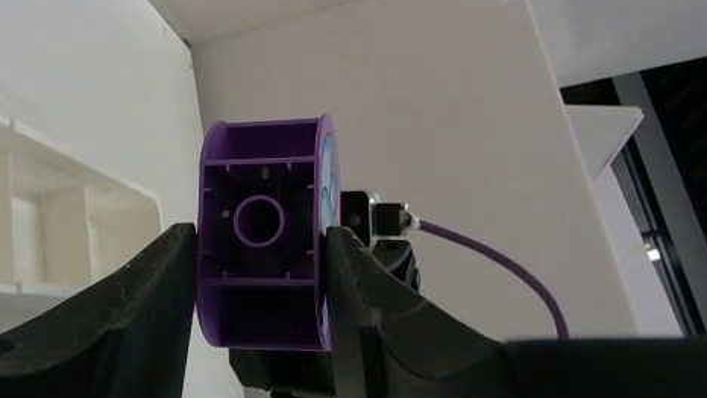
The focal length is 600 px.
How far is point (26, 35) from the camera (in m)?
0.486
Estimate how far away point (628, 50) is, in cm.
137.9
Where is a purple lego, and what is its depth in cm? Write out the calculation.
Location: (270, 172)
Endpoints: (265, 348), (271, 121)
Apparent size = sqrt((271 - 265)**2 + (348 - 121)**2) = 227 px
Actual size ~ 5.9 cm
Depth = focal length * actual size / apparent size = 600 * 5.9 / 227 = 15.6 cm
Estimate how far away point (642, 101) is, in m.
3.927
